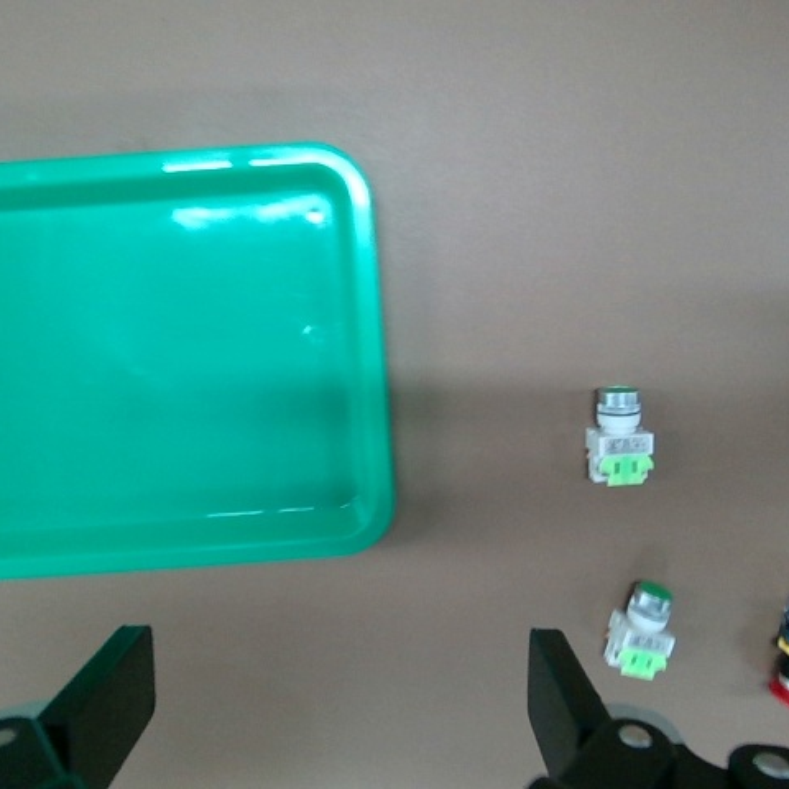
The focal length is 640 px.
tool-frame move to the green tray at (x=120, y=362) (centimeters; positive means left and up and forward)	[17, 7, 27]
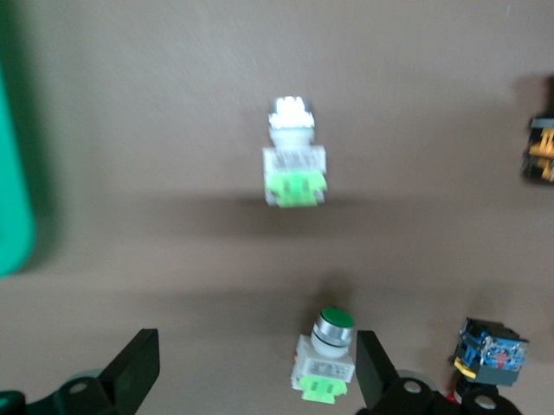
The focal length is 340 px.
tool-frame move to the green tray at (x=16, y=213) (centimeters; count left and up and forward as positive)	[14, 6, 3]
